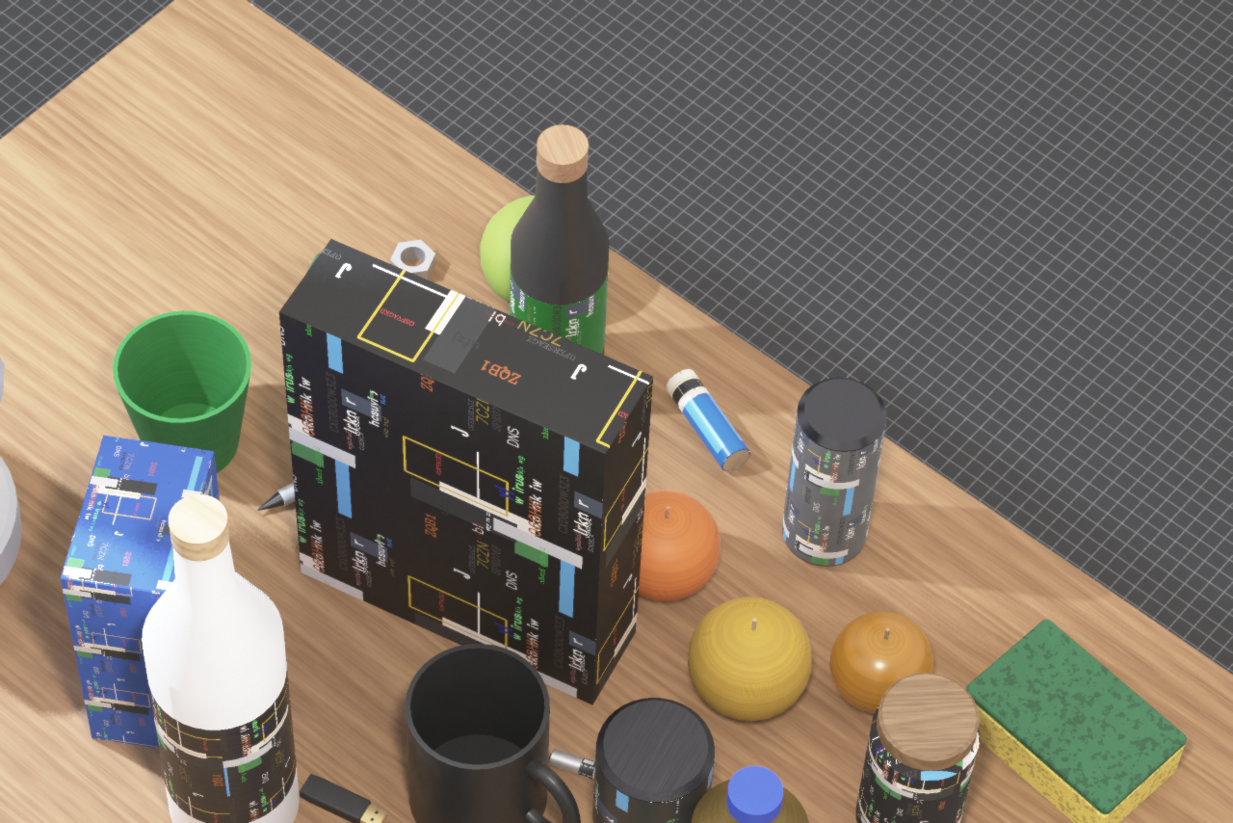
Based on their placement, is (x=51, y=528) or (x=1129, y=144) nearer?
(x=51, y=528)

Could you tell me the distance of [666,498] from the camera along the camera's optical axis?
203.4cm

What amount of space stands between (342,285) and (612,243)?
4.059ft

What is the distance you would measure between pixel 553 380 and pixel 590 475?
0.056 metres

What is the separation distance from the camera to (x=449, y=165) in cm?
225.5

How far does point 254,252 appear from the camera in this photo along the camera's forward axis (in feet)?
7.242

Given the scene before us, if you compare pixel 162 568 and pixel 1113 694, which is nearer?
pixel 162 568

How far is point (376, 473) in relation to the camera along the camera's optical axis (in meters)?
1.932

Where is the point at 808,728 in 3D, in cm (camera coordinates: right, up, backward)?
(11.5, -18.9, -201.6)

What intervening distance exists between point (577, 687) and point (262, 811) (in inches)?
8.26

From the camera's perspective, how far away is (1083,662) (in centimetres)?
200.2

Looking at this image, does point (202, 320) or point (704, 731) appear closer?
point (704, 731)

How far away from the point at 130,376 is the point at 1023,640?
0.568m

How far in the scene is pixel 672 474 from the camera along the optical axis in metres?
2.117

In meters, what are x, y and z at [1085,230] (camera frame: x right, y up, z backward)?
(0.432, 0.166, -3.109)

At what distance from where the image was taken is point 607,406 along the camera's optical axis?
1.818 m

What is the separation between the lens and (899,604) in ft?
6.783
